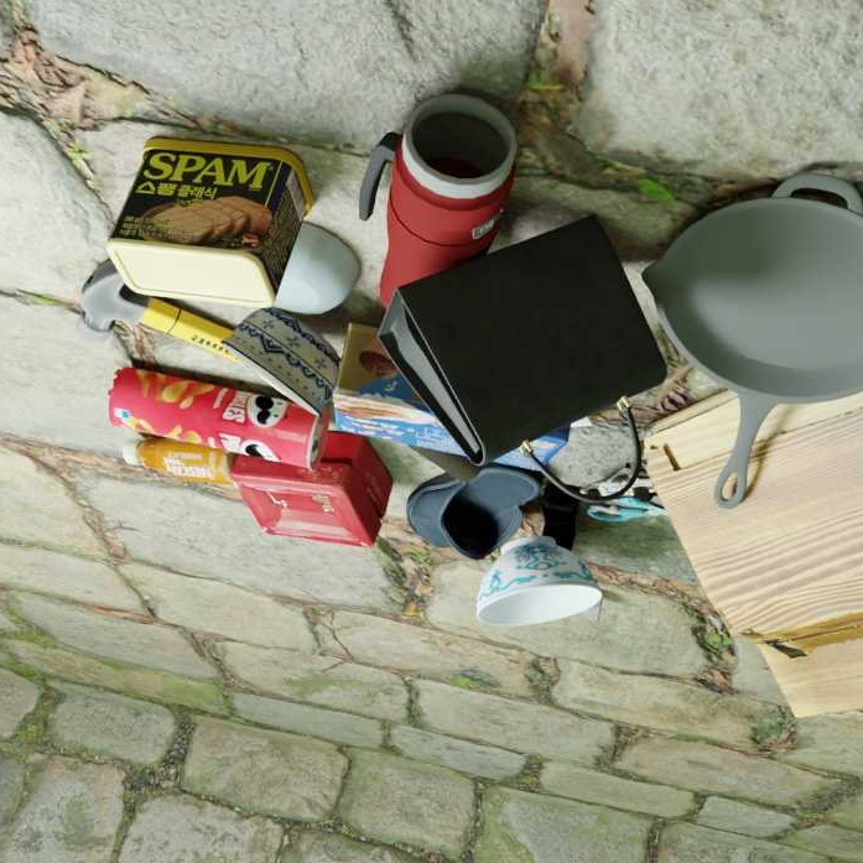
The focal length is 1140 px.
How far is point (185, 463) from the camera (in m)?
1.34
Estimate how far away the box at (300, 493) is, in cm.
132.7
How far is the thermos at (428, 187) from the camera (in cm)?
84.8
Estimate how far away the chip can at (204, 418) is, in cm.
124.0
